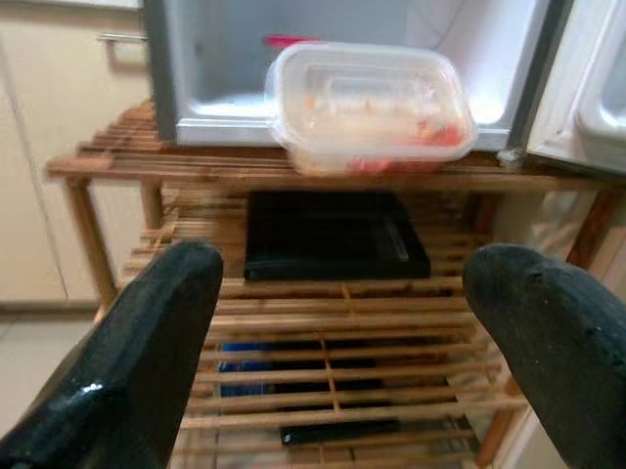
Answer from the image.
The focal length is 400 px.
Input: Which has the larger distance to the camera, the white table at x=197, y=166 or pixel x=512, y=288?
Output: not found
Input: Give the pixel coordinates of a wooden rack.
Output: x=334, y=293
